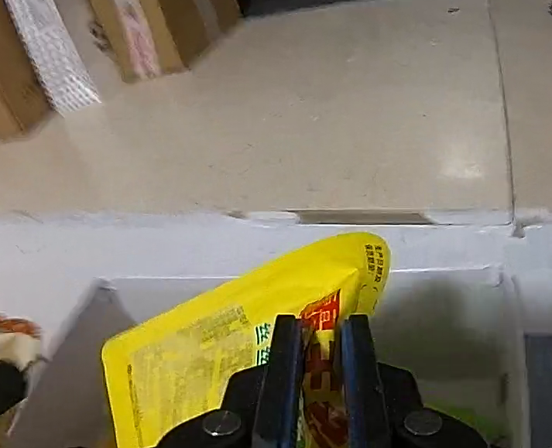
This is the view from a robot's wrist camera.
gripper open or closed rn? Mostly closed, on the packet
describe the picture A black two-finger gripper is at a yellow packet in a whitish bin, with a beige tiled floor and cardboard boxes behind.
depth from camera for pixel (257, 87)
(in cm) 51.5
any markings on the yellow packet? Yes, it has small printed text and a red panel with yellow characters.
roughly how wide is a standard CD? A standard CD is about 12 cm across.
